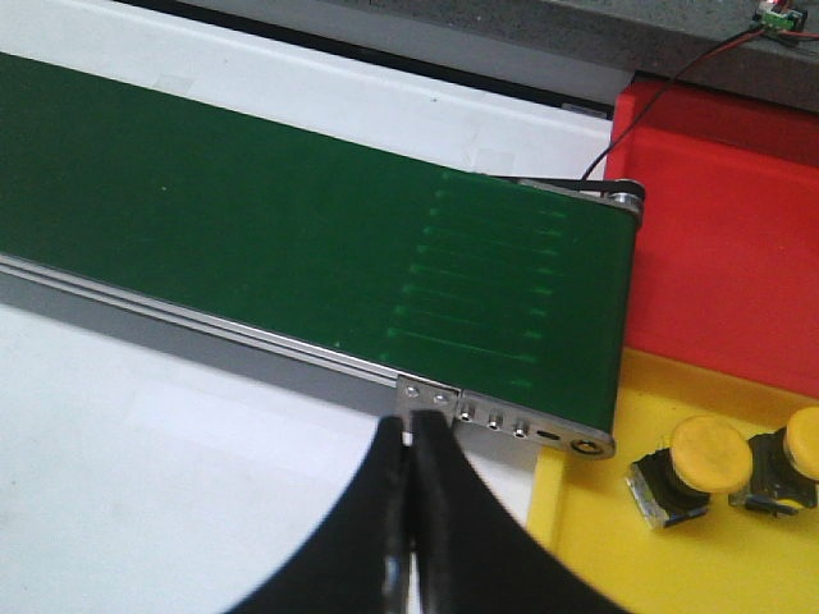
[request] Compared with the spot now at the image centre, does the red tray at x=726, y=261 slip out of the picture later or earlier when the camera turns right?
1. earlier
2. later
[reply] 2
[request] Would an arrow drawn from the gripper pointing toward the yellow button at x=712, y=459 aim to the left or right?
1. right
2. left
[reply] 1
